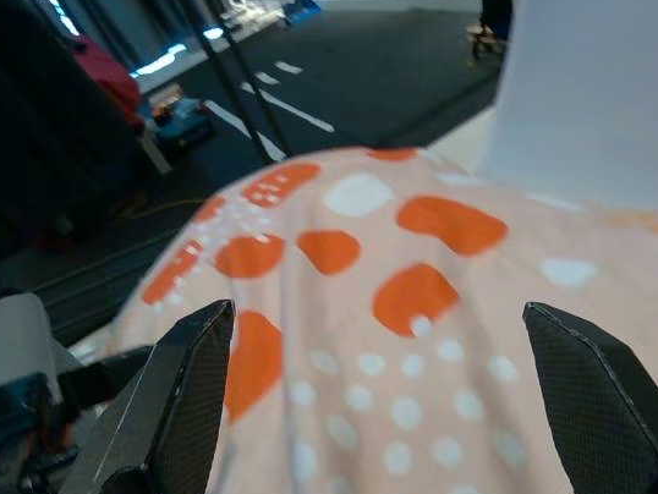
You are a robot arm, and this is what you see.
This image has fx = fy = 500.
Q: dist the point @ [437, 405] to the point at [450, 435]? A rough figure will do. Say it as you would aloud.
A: Fourteen millimetres.
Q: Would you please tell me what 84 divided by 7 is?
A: 84 divided by 7 is 12.
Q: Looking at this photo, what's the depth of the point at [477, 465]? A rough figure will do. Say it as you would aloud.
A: One hundred seventy-one millimetres.
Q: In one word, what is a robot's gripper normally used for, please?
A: Grasping
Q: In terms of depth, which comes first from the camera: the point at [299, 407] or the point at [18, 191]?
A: The point at [299, 407].
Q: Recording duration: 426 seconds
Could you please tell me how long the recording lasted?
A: The recording lasted 426 seconds.
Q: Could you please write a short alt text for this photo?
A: Patterned fabric beneath a robot gripper
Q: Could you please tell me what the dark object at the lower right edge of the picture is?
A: It is a dark, textured gripper finger.
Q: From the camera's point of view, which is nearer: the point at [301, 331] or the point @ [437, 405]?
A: The point @ [437, 405].
